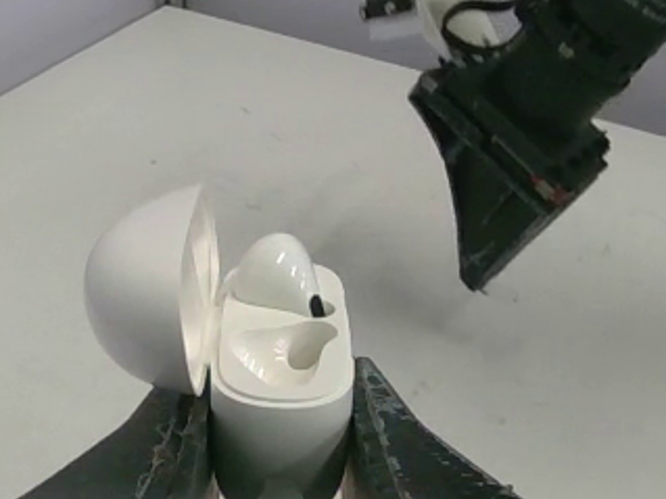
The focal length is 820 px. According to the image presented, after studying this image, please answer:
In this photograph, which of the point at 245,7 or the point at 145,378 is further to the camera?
the point at 245,7

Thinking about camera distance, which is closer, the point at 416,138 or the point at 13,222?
the point at 13,222

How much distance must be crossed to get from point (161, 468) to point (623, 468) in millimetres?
416

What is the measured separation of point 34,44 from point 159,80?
129 millimetres

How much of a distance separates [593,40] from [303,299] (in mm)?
312

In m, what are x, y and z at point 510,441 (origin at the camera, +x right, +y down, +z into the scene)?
(0.099, 0.108, 0.462)

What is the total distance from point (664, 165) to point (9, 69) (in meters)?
0.598

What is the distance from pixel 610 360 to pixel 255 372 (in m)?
0.446

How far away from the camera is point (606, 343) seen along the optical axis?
0.534 metres

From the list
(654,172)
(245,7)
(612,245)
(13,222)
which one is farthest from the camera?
(245,7)

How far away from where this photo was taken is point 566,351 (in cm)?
52.5

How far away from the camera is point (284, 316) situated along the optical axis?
0.129 metres

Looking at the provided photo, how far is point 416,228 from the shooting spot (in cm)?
61.7

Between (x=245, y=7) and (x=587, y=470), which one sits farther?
(x=245, y=7)

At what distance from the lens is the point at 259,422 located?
11.4 cm

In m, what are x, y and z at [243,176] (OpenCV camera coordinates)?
(-0.072, -0.058, 0.654)

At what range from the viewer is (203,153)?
67.9 centimetres

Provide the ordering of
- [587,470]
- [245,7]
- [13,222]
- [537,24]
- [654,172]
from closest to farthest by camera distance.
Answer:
1. [537,24]
2. [587,470]
3. [13,222]
4. [654,172]
5. [245,7]

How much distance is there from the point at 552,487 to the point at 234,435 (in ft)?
1.190

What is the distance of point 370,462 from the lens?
0.096 m

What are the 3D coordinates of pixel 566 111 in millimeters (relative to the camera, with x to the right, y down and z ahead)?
(115, -68, 415)

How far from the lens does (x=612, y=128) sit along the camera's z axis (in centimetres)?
76.8

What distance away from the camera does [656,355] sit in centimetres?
52.9
